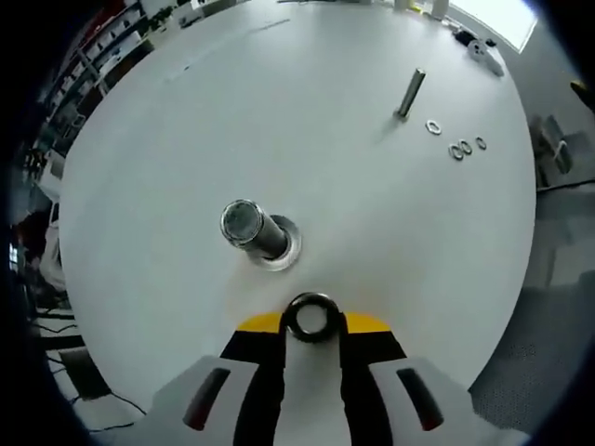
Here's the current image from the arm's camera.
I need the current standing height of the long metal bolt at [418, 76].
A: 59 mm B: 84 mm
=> A
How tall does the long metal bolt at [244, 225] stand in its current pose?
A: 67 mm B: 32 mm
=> A
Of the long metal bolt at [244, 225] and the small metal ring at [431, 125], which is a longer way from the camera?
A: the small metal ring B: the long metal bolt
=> A
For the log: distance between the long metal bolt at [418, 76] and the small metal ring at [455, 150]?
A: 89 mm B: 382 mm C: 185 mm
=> A
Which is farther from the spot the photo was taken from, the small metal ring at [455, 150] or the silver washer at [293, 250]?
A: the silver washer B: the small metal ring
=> B
